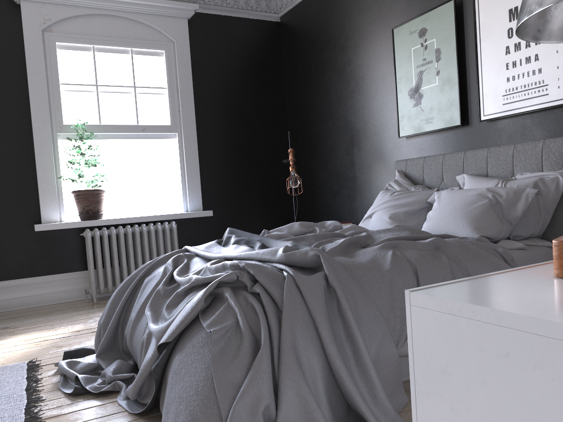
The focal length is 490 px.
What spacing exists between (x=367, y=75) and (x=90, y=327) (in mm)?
3750

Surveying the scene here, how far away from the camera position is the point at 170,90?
600 centimetres

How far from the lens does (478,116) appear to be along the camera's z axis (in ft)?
13.1

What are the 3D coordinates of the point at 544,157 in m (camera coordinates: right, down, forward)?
(1.84, -0.44, 3.41)

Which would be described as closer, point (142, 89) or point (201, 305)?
point (201, 305)

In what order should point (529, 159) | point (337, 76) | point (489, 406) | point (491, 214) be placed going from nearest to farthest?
point (489, 406) < point (491, 214) < point (529, 159) < point (337, 76)

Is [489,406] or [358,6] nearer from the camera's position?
[489,406]

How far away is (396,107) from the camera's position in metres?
4.92

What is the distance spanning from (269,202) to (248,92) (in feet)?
5.01

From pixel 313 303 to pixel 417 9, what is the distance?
140 inches

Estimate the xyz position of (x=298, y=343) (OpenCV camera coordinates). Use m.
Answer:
(0.07, 0.51, 2.03)

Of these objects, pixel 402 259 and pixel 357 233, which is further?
pixel 357 233

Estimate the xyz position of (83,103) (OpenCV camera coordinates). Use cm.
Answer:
(-226, -134, 556)

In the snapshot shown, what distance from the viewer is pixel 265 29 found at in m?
6.72

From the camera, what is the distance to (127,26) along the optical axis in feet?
18.9

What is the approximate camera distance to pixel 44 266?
215 inches

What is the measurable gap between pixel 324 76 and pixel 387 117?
4.28ft

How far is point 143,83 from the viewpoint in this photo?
5871 mm

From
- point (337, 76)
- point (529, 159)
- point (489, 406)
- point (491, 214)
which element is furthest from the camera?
point (337, 76)

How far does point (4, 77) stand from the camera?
5.26m

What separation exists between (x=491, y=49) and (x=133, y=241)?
13.8 ft

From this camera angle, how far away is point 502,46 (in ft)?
12.3

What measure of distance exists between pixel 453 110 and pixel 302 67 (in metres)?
2.72
